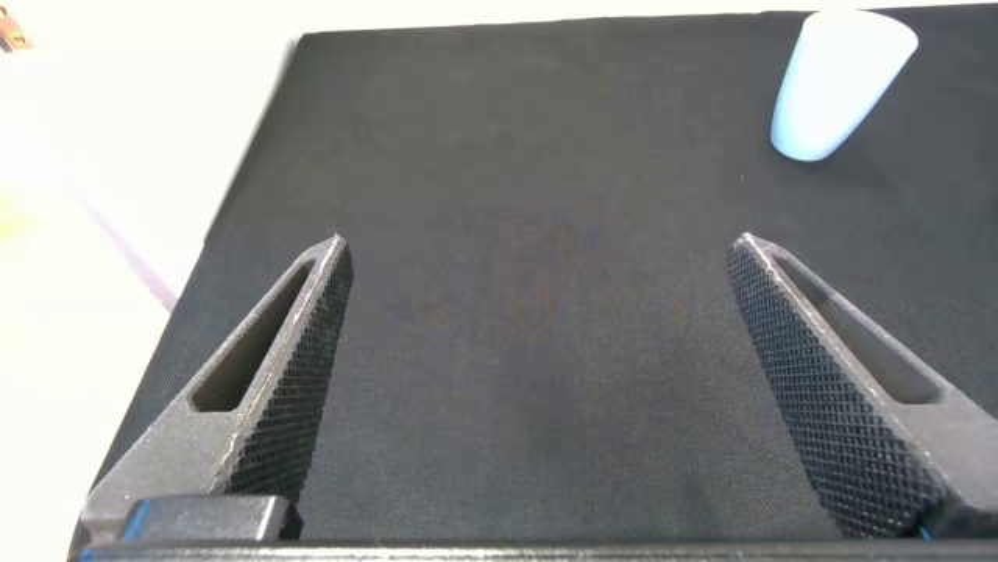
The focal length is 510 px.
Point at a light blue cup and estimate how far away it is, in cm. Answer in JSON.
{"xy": [833, 103], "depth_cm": 38.7}
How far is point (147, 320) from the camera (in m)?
0.433
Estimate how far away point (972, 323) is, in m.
0.334
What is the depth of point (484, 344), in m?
0.349
